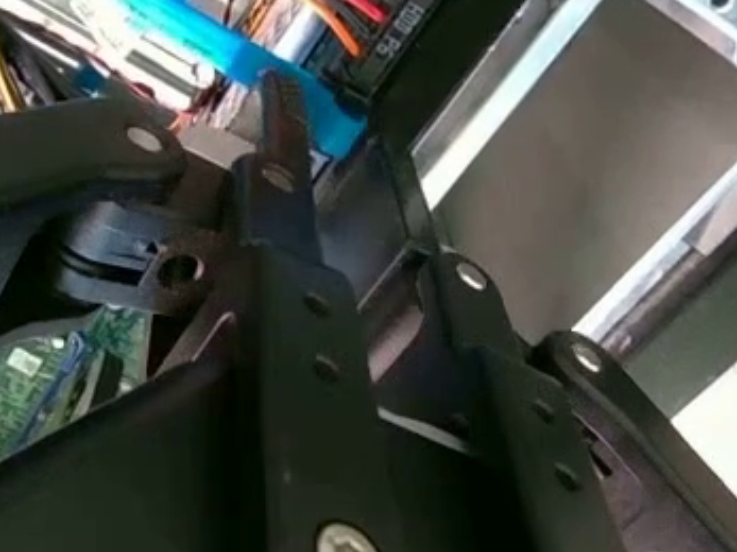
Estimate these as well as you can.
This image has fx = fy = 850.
Query: Is it the spot at pixel 572,153 or the spot at pixel 75,300 that's closer to the camera?
Result: the spot at pixel 75,300
Query: How far is the spot at pixel 578,476 from me, looking through this camera?
Result: 0.093 metres
Query: the depth at the spot at pixel 5,523?
Result: 0.062 metres
Query: How far do you reckon the spot at pixel 275,463 is from the spot at pixel 75,300?
Result: 0.050 metres
Query: which one is more distant the spot at pixel 275,463 or the spot at pixel 192,164
Result: the spot at pixel 192,164
Query: Looking at this photo, what's the depth of the spot at pixel 292,381?
Result: 0.081 metres
Query: What's the spatial distance between the spot at pixel 292,381 and the spot at pixel 572,153?
Result: 0.193 metres
